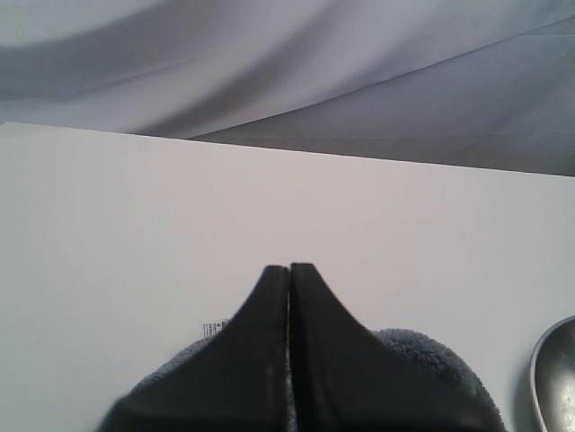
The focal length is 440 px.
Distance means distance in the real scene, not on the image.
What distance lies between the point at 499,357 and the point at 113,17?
106.0 cm

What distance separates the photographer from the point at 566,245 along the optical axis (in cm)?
50.4

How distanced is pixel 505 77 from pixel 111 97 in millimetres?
1034

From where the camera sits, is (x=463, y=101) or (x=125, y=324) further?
(x=463, y=101)

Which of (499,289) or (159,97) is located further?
(159,97)

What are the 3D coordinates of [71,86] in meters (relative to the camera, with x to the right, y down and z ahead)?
(-0.562, -0.286, 1.171)

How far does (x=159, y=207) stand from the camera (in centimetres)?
51.9

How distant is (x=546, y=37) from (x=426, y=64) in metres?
0.290

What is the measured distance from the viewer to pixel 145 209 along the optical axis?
0.515 metres

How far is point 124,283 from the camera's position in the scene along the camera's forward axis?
0.400 meters

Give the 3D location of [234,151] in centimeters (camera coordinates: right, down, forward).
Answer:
(-7.8, -6.8, 67.7)

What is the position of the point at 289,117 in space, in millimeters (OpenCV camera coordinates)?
(11, -217, 1222)

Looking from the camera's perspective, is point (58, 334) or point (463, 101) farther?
point (463, 101)

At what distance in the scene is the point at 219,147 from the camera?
2.251 ft

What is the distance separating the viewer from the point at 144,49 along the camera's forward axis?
3.624 feet

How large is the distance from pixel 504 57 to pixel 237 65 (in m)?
0.676

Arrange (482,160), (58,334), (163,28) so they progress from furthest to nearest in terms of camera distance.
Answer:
(482,160) > (163,28) > (58,334)

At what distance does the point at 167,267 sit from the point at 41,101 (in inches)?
39.28

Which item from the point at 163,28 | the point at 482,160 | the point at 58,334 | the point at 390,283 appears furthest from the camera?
the point at 482,160

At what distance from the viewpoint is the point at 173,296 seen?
0.389 metres

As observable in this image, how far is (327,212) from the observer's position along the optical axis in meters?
0.533

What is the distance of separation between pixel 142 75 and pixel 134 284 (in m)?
0.877

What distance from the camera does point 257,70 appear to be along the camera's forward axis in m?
1.140
